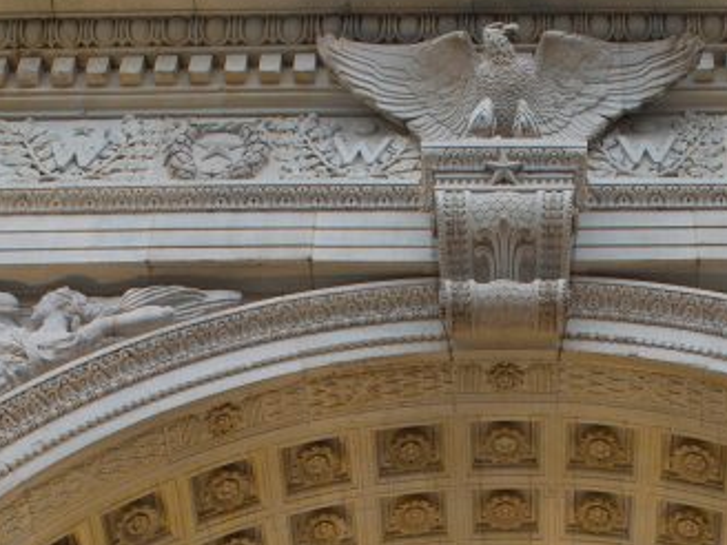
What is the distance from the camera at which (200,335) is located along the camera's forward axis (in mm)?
13541

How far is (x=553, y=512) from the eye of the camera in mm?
14683

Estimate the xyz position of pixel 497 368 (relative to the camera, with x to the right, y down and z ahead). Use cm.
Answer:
(91, 65, 1376)

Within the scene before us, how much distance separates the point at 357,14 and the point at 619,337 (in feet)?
11.8

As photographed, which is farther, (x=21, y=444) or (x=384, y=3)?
(x=384, y=3)

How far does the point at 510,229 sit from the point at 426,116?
5.49 feet

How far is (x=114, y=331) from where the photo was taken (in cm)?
1359

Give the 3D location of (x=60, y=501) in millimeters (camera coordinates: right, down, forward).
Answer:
(-1942, 1485, 13326)

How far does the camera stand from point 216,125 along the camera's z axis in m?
15.3

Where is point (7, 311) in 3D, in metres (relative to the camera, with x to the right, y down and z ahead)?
(-2.38, 0.27, 13.97)

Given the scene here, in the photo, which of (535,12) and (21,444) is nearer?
(21,444)

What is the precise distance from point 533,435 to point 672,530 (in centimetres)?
133

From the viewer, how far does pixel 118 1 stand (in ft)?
51.0

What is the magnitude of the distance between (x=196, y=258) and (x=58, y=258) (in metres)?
0.95

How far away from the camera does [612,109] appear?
14.7 metres

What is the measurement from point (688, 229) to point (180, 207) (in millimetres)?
3537

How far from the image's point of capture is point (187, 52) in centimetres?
1553

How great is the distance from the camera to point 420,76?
1505cm

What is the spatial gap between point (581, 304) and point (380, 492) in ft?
7.07

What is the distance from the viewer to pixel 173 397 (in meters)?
13.3
